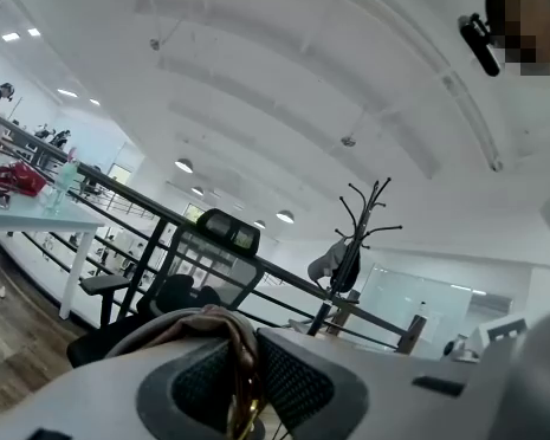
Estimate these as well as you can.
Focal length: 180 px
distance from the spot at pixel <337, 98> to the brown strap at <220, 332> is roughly 3.1 m
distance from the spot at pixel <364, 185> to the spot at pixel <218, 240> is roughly 3.8 m
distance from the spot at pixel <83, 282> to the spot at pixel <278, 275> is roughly 1.1 m
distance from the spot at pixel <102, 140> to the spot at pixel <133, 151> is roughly 1.0 m
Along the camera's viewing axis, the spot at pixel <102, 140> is 3.6 m out.
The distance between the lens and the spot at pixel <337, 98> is 2.4 m.
